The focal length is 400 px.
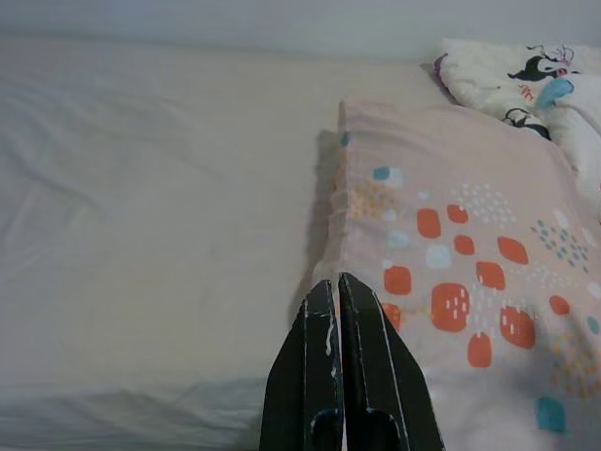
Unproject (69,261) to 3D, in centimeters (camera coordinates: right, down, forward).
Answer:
(-28.6, 4.5, 49.4)

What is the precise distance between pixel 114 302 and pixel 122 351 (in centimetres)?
6.6

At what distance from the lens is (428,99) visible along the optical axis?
91.8 centimetres

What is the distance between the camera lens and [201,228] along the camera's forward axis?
558 millimetres

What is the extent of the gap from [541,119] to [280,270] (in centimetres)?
59.2

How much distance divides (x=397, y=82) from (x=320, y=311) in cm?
97.2

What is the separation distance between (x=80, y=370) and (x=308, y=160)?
457mm

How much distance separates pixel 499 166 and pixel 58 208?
58.5 cm

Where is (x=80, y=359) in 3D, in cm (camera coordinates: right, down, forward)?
(-22.5, 13.7, 40.7)

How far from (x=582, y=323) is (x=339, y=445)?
0.381 metres

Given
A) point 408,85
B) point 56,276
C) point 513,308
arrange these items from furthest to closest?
point 408,85 > point 56,276 > point 513,308

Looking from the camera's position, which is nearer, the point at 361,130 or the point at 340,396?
the point at 340,396

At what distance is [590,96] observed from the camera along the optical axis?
28.56 inches

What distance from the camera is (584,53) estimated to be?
41.14 inches

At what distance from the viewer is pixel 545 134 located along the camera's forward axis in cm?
71.7

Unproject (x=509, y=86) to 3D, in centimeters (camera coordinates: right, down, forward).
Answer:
(46.3, -30.8, 87.5)

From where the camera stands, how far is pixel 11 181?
584 mm

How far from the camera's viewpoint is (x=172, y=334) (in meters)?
0.439

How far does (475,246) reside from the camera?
0.388 meters

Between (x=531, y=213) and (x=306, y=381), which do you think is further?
(x=531, y=213)

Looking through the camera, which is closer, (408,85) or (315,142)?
(315,142)

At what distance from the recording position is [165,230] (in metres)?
0.548

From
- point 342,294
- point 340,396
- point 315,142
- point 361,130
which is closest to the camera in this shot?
point 340,396
